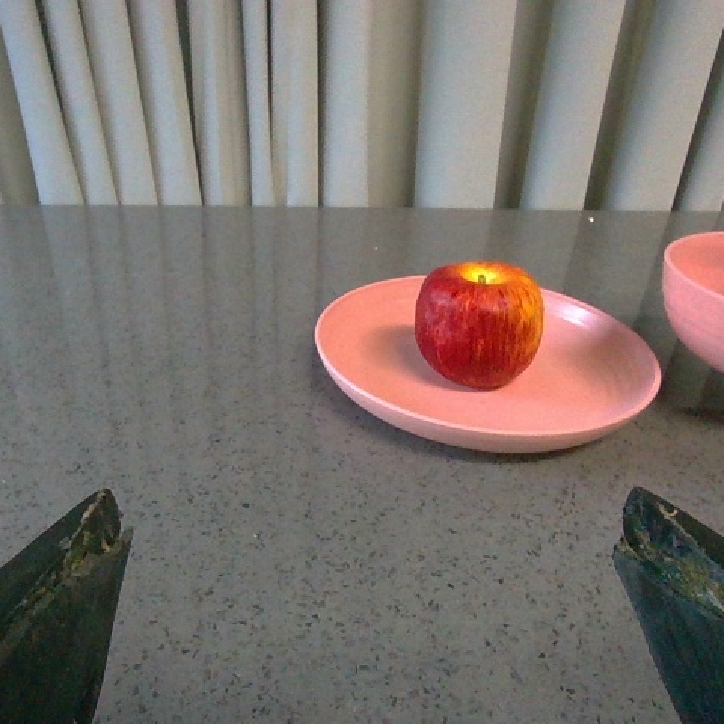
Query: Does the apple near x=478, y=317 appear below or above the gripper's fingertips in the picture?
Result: Above.
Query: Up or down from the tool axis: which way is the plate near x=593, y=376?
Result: down
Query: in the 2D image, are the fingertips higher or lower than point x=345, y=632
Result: Higher.
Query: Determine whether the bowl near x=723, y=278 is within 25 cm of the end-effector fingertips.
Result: No.
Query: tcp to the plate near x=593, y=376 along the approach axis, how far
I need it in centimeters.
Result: 22.8
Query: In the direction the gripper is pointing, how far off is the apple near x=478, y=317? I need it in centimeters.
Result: 20.6
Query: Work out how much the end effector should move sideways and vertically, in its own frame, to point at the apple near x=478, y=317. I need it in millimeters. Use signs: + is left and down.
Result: [-81, 63]
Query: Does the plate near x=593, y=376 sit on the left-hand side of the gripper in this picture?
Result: No.
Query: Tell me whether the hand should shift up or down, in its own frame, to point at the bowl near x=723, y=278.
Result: down
